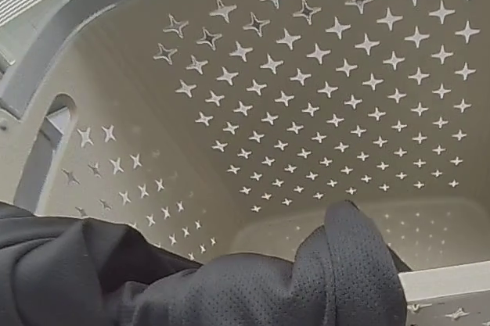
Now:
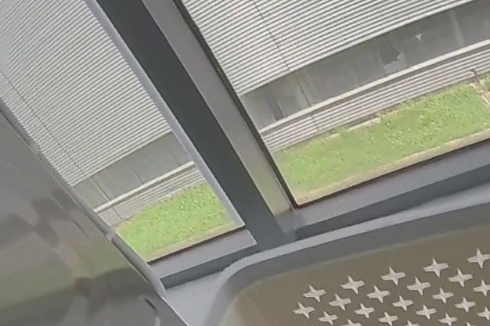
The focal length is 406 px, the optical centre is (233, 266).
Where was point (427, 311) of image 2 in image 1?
[320, 53]
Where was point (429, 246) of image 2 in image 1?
out of view
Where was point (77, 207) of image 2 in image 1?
out of view
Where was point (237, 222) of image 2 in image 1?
hidden
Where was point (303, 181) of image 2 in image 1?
out of view
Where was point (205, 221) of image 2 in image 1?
hidden
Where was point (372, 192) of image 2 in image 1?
out of view
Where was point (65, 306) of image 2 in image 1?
out of view
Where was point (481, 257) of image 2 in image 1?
out of view
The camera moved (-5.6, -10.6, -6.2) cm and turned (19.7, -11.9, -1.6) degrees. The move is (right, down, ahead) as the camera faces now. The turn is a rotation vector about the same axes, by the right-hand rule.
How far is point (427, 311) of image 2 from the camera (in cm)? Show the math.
Same point in image 1: (320, 53)
Lens distortion: too large to triangulate
Depth by eye ~ 38.1 cm
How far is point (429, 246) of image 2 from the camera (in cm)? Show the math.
Same point in image 1: out of view, so can't triangulate
Depth by eye ~ 33.0 cm
